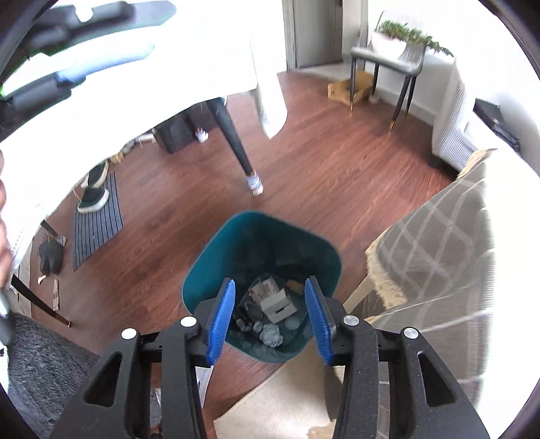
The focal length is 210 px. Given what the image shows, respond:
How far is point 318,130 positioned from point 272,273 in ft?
2.638

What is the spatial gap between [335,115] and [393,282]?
1.168 m

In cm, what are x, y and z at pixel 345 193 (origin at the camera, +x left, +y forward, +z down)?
(-28.8, 74.6, -13.0)

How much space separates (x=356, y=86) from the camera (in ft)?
3.912

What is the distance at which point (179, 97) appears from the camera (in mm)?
322

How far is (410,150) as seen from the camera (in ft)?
2.877

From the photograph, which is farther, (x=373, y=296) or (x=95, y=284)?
(x=95, y=284)

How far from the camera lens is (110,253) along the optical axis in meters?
0.695

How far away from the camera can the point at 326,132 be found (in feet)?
3.200

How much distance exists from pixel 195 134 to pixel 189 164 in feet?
0.698

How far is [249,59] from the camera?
320 mm

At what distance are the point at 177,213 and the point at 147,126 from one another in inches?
19.30

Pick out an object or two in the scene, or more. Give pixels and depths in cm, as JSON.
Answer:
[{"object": "grey box", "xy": [278, 306], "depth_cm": 49.8}, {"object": "teal trash bin", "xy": [216, 257], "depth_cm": 38.8}, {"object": "crumpled paper ball", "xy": [272, 334], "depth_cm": 47.7}, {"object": "cream rug", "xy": [280, 398], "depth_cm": 40.5}]

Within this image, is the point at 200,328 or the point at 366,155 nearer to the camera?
the point at 200,328

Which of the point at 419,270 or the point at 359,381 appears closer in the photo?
the point at 359,381

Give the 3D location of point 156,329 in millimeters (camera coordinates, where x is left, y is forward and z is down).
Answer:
(357, 530, 320)

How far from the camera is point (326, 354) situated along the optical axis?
6.6cm

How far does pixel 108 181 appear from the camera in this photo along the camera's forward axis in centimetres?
97.8
